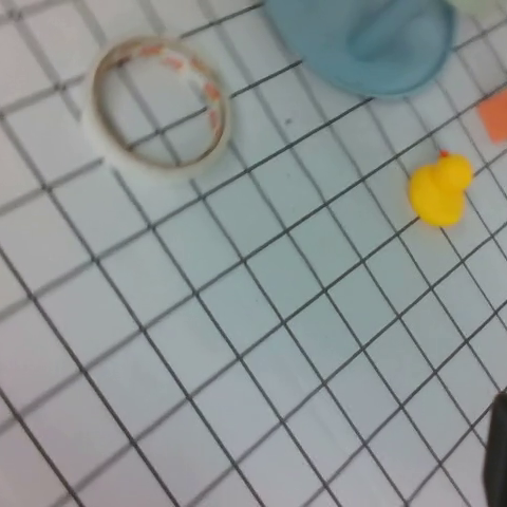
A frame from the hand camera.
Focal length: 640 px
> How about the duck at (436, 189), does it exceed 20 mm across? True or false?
True
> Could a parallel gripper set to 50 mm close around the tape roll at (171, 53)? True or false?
False
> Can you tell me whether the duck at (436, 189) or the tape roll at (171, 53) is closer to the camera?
tape roll
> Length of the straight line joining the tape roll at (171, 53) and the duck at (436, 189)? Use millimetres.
219
